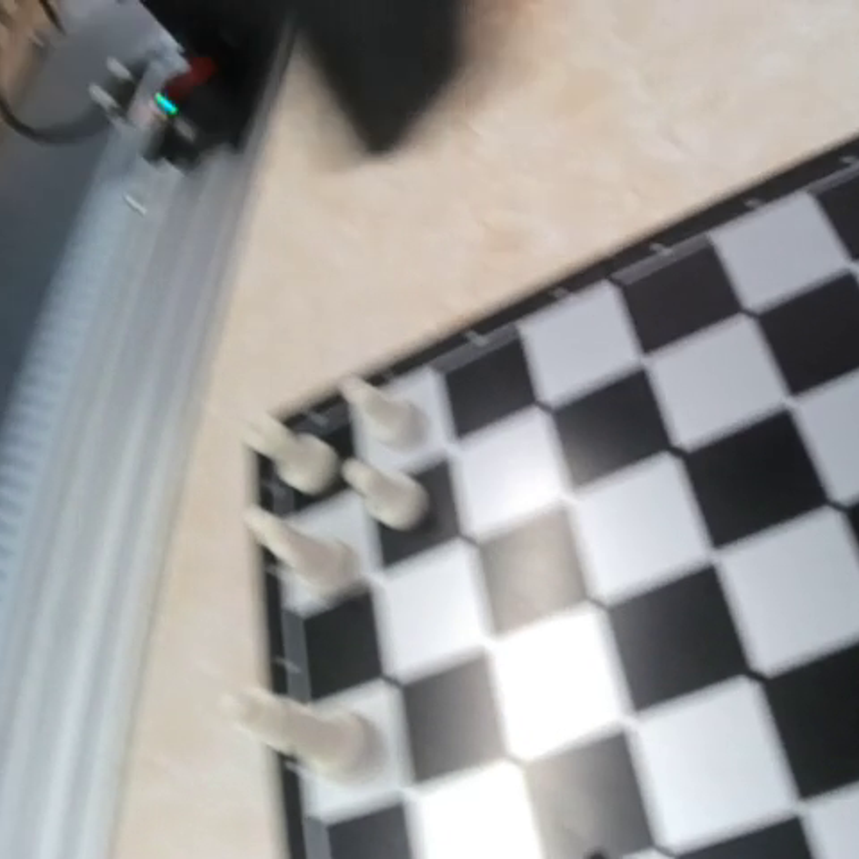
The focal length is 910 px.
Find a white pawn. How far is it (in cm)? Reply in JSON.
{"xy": [396, 500], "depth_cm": 26.4}
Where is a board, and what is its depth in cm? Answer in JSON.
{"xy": [748, 586], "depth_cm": 21.4}
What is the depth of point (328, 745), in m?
0.230
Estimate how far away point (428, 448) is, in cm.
27.8
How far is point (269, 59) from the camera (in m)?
0.471
